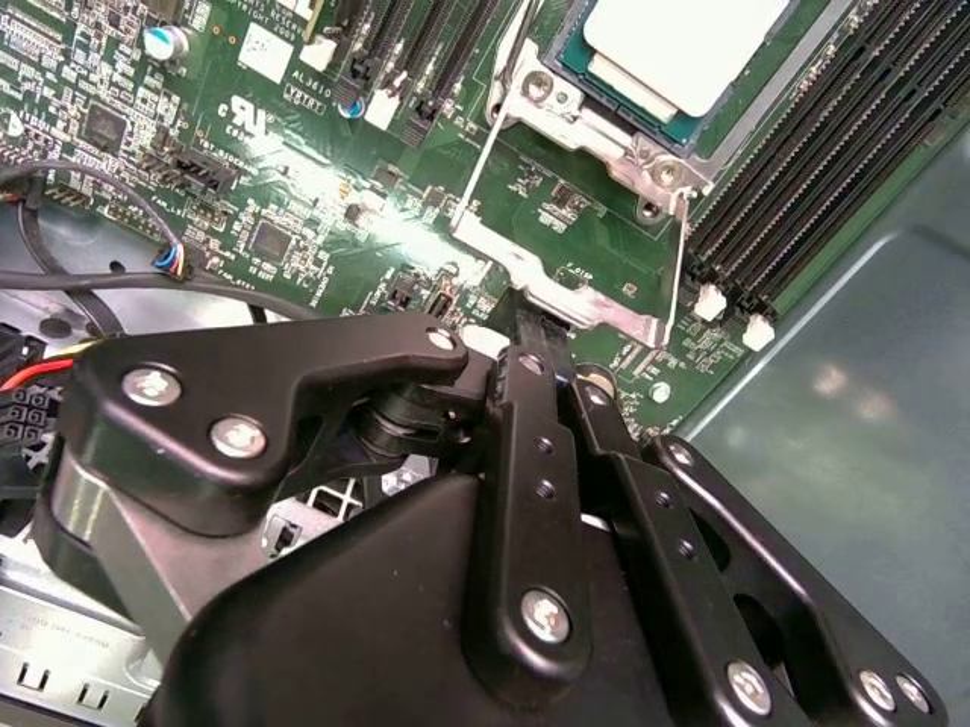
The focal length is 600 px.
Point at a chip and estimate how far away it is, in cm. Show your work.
Position in the image: (102, 129)
Opposite edges: (98, 147), (110, 111)
Size in the image = sqrt((110 - 98)**2 + (147 - 111)**2) = 38 px
Actual size ~ 1.2 cm
Depth = focal length * actual size / size in the image = 600 * 1.2 / 38 = 18.9 cm
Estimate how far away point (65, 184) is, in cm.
19.3
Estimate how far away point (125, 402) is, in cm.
6.4
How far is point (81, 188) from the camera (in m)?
0.193
